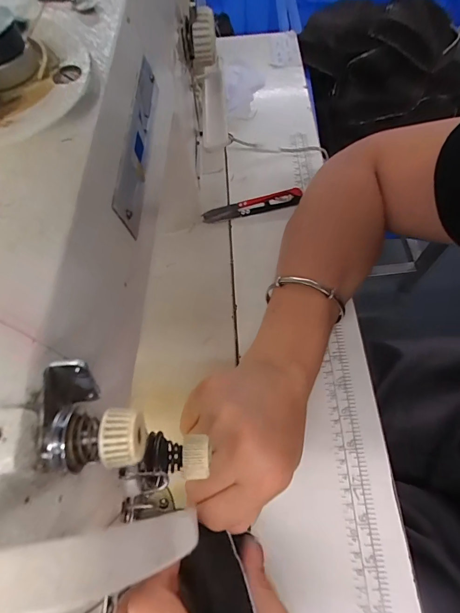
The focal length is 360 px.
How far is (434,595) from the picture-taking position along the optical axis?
0.313 metres

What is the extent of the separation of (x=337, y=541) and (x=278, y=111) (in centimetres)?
47.0

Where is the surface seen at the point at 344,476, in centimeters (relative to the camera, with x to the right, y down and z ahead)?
(8.8, 13.1, 27.7)

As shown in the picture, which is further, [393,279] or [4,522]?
[393,279]

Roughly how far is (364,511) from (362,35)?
0.632 metres

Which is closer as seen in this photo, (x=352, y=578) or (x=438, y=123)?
(x=352, y=578)

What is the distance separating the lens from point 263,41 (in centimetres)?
51.0

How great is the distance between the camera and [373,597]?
245 millimetres

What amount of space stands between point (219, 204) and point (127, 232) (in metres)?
0.256

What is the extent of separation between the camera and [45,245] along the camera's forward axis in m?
0.115

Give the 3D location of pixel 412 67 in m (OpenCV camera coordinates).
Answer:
(0.246, -0.322, 0.488)

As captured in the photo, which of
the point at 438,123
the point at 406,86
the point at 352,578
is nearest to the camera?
the point at 352,578

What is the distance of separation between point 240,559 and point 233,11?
90.4cm

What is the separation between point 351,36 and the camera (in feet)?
1.764

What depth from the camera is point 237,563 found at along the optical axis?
0.690 ft

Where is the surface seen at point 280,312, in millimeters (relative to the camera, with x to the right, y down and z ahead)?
(39, 5, 279)

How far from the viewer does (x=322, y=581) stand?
0.826ft

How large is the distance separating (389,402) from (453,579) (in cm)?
17.9

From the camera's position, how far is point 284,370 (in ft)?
0.831

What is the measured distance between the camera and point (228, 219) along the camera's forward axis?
15.14 inches

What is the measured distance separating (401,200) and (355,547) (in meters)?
0.272

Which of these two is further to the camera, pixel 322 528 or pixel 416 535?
pixel 416 535

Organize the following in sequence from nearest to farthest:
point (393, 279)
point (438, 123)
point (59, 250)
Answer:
1. point (59, 250)
2. point (438, 123)
3. point (393, 279)
